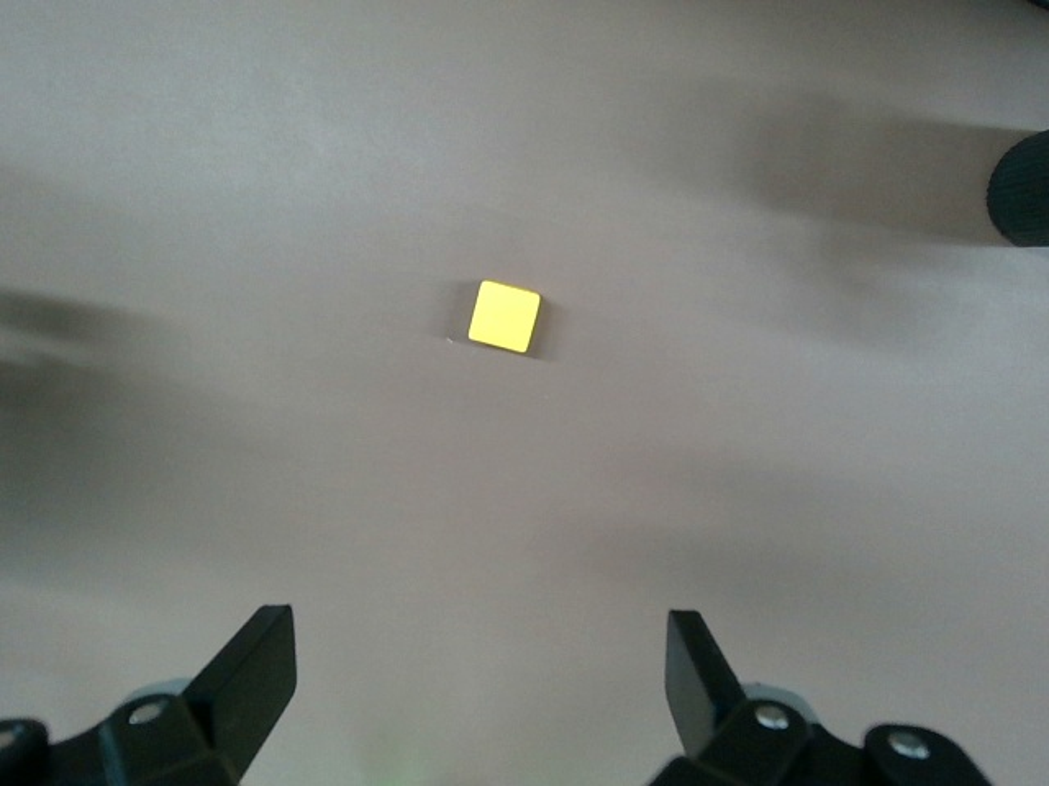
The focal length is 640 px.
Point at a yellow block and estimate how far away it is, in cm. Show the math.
Location: (508, 310)
Endpoints: (497, 347), (512, 286)
Apparent span = √((512 - 497)² + (347 - 286)²) = 63 px
True span ≈ 5.1 cm
Depth = focal length × true span / apparent span = 640 × 5.1 / 63 = 51.8 cm
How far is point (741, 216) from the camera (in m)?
0.552
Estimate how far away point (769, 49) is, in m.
0.526
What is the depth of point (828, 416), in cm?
58.7
